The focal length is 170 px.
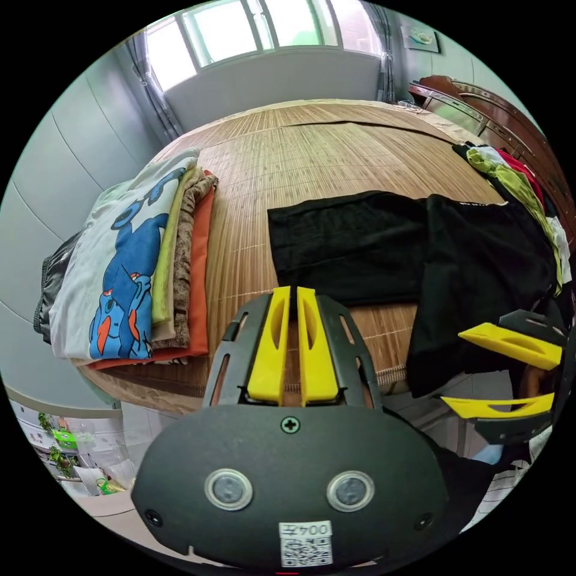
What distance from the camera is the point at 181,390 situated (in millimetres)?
190

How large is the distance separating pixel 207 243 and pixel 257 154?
372 mm

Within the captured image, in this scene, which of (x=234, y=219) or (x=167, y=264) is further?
(x=234, y=219)

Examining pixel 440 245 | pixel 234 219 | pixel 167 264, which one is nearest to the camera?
pixel 167 264

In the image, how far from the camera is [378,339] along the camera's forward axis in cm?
18.7

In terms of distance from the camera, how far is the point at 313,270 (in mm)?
229

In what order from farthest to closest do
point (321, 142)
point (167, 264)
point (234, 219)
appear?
point (321, 142), point (234, 219), point (167, 264)

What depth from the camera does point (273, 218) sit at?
0.928 feet

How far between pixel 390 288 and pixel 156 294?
0.28 metres

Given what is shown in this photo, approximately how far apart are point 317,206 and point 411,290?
8.23 inches

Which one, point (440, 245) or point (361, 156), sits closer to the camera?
point (440, 245)

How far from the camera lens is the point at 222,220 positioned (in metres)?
0.31

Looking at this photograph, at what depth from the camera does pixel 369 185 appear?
0.30 meters

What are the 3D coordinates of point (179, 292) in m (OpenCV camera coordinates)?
(-0.145, -0.001, 0.189)

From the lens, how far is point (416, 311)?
0.631ft

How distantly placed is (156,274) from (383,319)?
0.904ft

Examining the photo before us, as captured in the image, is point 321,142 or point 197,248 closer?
point 197,248

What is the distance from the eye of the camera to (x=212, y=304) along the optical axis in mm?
236

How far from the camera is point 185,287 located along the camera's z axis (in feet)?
0.66

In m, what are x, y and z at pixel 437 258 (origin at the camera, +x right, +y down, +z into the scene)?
(0.231, -0.055, 0.204)

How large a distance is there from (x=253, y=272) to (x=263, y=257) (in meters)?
0.03

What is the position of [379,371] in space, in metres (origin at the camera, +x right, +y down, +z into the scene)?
(0.103, 0.092, 0.170)

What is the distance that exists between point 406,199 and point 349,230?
13.5 centimetres
